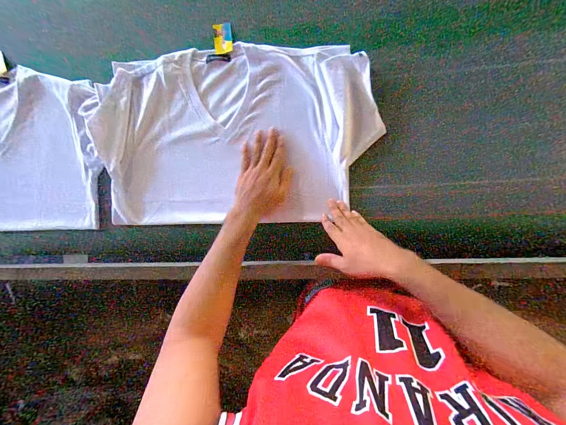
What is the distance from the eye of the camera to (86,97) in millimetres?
629

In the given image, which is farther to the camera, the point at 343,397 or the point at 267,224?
the point at 267,224

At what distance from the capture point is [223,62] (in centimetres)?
58.2

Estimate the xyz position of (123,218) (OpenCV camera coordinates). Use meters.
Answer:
(-0.353, 0.014, 0.605)

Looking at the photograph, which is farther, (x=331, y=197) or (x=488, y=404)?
(x=331, y=197)

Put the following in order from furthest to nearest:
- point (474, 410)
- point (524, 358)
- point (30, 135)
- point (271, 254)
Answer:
1. point (30, 135)
2. point (271, 254)
3. point (524, 358)
4. point (474, 410)

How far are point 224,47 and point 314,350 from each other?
0.589m

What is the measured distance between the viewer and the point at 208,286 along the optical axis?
1.501ft

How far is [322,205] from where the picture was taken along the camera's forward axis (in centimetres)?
54.8

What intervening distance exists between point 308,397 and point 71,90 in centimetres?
75.3

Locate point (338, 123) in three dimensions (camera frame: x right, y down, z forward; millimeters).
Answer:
(109, -176, 540)

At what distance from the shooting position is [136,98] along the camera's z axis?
1.947 feet

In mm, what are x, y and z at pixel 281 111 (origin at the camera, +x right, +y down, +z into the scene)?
(-2, -210, 569)

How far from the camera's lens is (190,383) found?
340 millimetres

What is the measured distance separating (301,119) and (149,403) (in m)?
0.515

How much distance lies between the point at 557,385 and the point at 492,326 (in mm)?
76

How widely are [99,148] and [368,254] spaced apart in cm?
60.0

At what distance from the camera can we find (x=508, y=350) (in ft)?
1.103

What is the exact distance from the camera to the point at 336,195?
55.3cm

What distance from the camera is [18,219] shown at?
76.5 cm

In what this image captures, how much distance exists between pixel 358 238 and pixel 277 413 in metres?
0.309

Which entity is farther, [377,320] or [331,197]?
[331,197]

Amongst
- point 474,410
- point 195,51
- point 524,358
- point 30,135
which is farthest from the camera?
point 30,135
